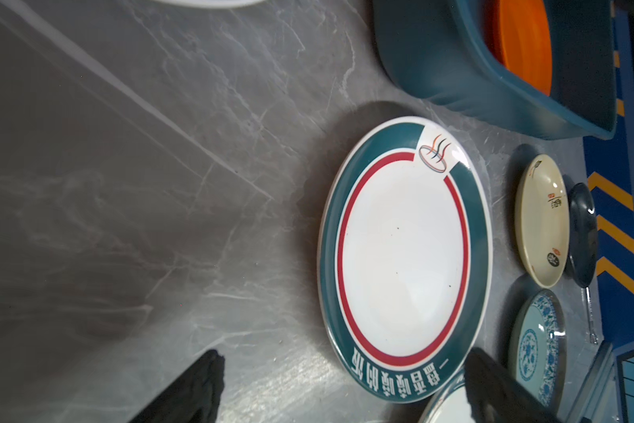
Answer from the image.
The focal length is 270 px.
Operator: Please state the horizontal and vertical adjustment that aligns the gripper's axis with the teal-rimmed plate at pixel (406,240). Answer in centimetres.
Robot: right by 4.8 cm; down by 2.1 cm
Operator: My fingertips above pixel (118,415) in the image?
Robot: yes
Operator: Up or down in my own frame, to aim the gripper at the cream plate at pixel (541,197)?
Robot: down
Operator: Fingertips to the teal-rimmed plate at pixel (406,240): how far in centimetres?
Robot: 12.1 cm
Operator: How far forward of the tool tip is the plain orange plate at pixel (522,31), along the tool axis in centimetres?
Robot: 32.1 cm
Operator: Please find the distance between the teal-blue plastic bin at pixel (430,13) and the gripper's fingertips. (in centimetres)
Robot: 16.3 cm
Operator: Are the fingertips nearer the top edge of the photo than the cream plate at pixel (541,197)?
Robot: no
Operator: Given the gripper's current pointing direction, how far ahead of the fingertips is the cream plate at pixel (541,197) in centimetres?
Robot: 26.8 cm
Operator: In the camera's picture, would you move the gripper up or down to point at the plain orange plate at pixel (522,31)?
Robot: up
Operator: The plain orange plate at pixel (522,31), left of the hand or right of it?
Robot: right
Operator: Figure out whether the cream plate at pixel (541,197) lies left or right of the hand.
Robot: right
